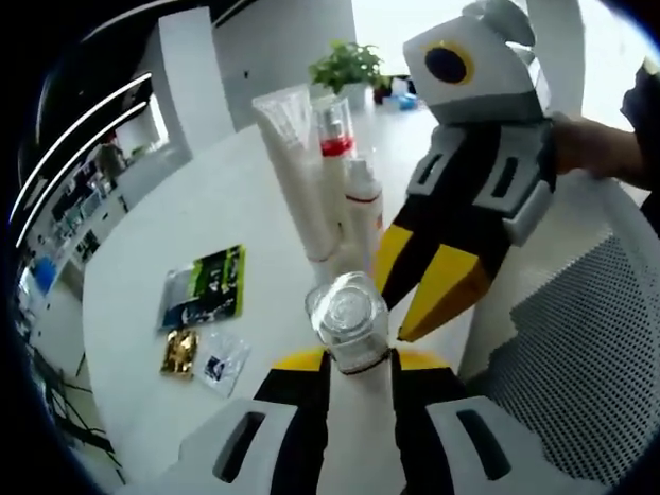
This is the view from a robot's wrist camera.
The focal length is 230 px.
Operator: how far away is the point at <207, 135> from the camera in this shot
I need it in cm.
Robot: About 211.0 centimeters.
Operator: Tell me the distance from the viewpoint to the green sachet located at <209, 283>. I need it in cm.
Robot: About 27.0 centimeters.
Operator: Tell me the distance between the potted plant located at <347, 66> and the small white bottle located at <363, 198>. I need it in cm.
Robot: About 95.8 centimeters.
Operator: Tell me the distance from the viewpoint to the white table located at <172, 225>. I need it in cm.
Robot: About 43.1 centimeters.
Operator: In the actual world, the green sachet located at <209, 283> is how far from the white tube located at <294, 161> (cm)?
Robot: About 21.3 centimeters.
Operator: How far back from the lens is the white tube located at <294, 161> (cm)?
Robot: About 14.7 centimeters.
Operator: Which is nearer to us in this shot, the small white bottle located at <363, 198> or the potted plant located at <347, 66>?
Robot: The small white bottle.
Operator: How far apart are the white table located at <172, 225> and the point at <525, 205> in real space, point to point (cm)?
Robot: About 58.1 centimeters.
